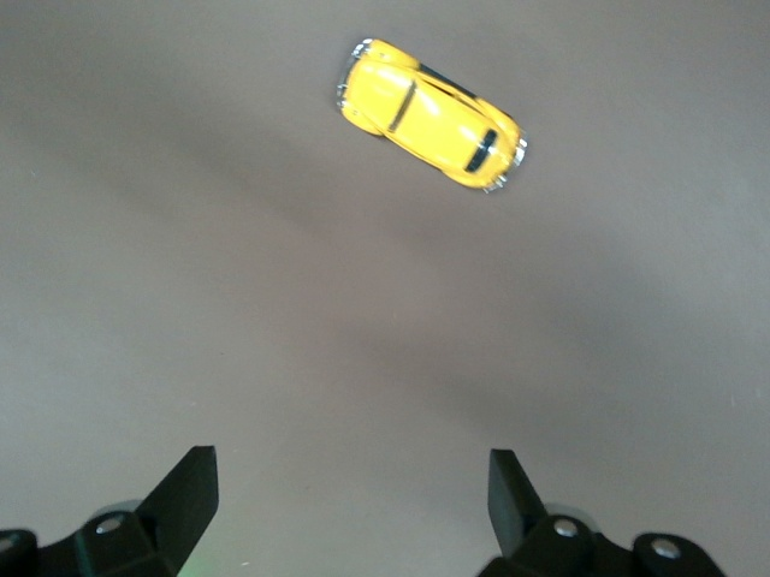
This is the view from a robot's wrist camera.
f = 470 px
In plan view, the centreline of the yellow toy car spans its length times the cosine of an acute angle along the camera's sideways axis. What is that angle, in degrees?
about 27 degrees

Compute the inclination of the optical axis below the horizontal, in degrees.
about 66 degrees

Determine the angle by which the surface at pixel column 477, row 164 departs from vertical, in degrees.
about 61 degrees

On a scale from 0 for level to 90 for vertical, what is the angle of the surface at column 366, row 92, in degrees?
about 21 degrees

